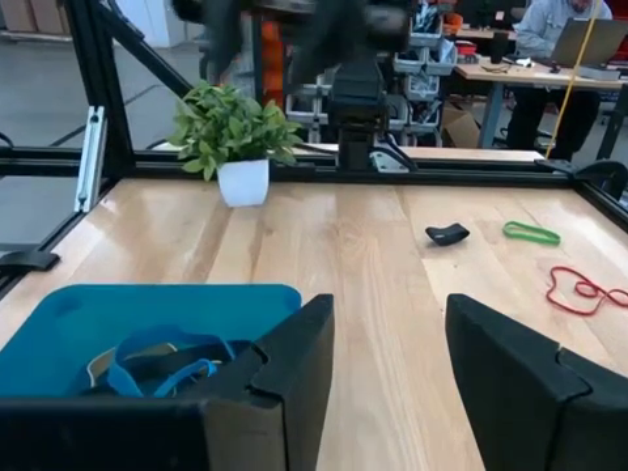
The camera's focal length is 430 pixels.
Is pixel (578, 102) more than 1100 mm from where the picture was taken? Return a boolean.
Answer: True
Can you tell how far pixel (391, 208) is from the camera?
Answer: Looks like 58.9 cm.
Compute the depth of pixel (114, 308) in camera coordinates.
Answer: I'd estimate 33.8 cm.
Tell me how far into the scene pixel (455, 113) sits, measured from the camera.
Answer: It's 283.6 cm away.
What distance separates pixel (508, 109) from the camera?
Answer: Looks like 256.2 cm.
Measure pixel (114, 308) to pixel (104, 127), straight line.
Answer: 36.2 cm or so.
